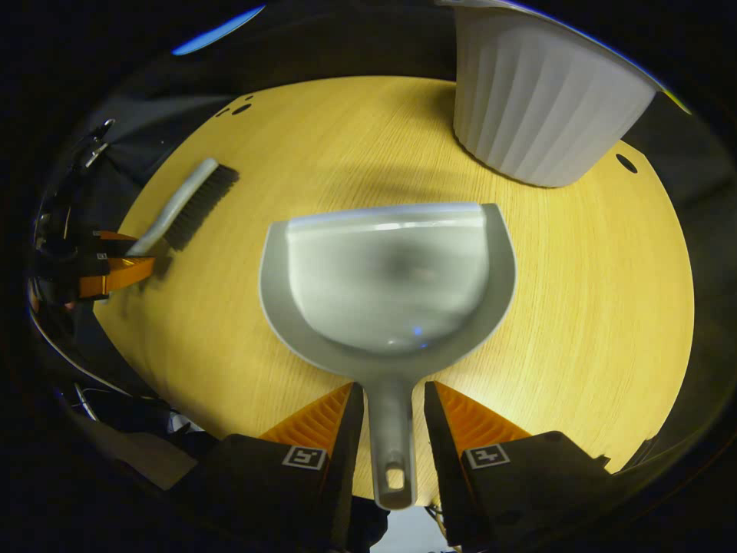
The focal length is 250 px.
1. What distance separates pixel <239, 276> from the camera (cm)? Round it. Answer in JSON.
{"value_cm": 22}
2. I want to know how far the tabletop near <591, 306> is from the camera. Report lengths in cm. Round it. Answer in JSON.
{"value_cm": 15}
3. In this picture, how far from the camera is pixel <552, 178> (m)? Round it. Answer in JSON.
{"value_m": 0.17}
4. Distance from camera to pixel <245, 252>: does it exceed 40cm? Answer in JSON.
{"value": false}
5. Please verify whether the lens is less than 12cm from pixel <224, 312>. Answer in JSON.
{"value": false}
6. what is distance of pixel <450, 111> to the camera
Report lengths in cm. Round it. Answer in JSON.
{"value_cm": 26}
